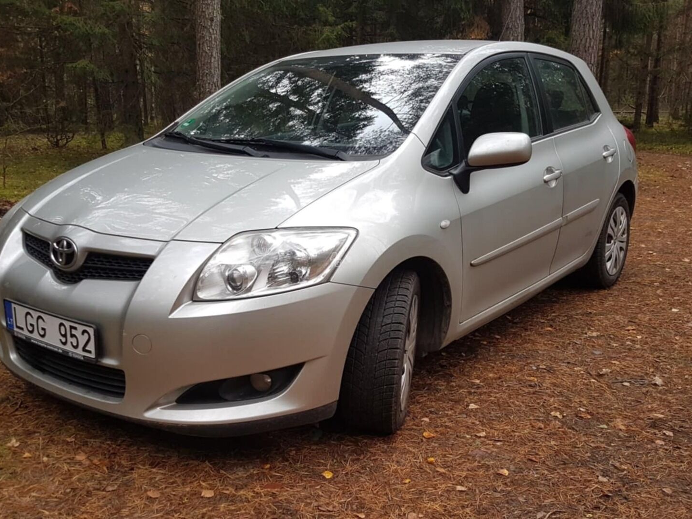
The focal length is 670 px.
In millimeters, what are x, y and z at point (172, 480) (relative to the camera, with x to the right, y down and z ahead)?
(-640, 813, 2469)

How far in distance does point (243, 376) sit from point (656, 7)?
66.9ft

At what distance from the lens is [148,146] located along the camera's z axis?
3.59 meters

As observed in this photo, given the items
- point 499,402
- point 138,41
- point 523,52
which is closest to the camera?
point 499,402

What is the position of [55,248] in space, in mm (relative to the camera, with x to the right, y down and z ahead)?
(-1112, -41, 2556)

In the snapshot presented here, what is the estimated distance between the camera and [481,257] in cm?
332

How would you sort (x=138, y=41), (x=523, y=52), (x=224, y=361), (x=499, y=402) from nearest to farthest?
1. (x=224, y=361)
2. (x=499, y=402)
3. (x=523, y=52)
4. (x=138, y=41)

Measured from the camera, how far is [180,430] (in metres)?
2.40

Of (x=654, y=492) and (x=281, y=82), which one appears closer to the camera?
(x=654, y=492)

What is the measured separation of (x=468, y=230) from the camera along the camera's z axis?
10.4 feet

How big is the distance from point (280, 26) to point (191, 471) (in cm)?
1520

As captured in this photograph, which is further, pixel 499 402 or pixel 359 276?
pixel 499 402

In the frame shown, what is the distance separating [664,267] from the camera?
19.6 ft

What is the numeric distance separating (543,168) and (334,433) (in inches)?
78.5

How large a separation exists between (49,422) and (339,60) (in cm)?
242

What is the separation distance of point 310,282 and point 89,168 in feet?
4.89

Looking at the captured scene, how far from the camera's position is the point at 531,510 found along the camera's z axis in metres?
2.39

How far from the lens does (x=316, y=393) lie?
251 cm

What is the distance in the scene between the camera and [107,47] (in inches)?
516

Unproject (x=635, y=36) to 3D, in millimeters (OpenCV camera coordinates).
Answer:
(8695, -6706, 20368)

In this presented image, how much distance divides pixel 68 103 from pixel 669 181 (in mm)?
12376

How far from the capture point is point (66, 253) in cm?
250

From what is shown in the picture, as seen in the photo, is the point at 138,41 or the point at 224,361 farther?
the point at 138,41
